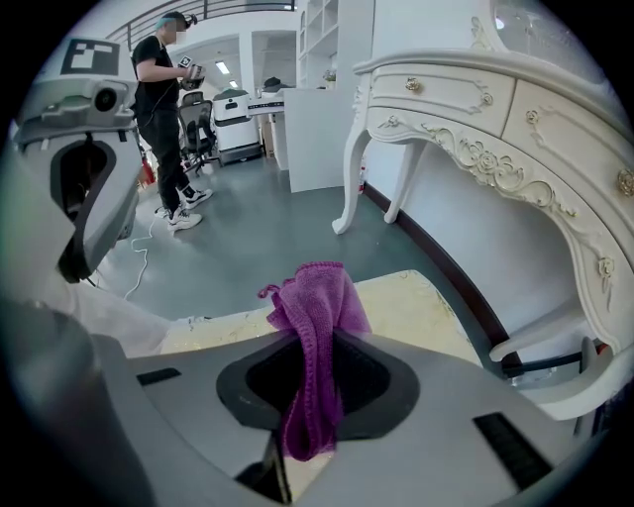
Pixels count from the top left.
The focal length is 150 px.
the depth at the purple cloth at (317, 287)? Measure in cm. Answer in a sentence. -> From the lens, the purple cloth at (317, 287) is about 11.0 centimetres away.
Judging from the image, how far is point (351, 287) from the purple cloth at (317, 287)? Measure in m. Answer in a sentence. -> The estimated distance from the purple cloth at (317, 287) to point (351, 287) is 0.031 metres.
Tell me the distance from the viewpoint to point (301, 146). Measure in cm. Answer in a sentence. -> Point (301, 146) has a depth from the camera of 92.8 centimetres.
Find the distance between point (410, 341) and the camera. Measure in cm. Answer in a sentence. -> From the viewpoint of this photo, point (410, 341) is 11.5 centimetres away.
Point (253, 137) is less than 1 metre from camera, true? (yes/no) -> no
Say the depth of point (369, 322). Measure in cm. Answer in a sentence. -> The estimated depth of point (369, 322) from the camera is 13.0 centimetres.
